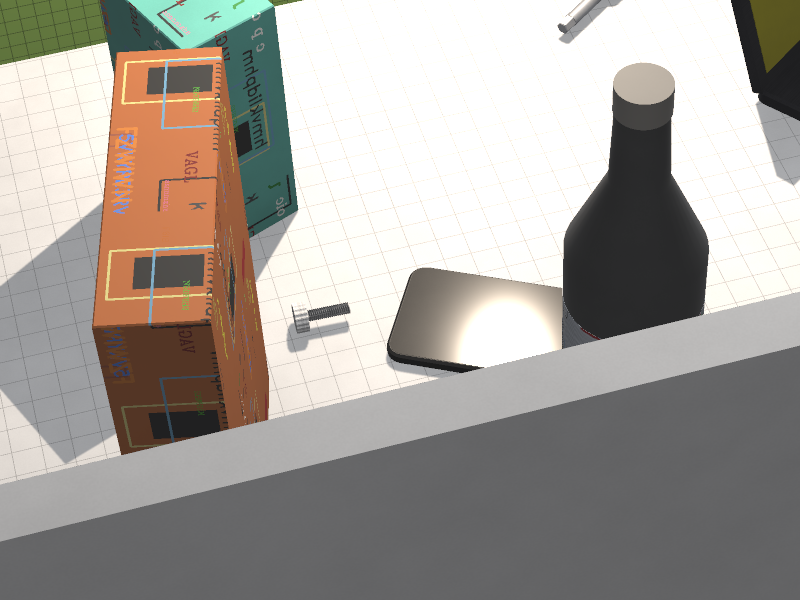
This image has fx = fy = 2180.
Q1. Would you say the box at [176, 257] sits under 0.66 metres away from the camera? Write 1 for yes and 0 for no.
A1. 0

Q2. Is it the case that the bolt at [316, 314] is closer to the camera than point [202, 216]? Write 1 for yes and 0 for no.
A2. 0

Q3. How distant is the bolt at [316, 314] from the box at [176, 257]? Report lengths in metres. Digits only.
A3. 0.32

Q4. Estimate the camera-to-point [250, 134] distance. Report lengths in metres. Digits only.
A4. 1.35

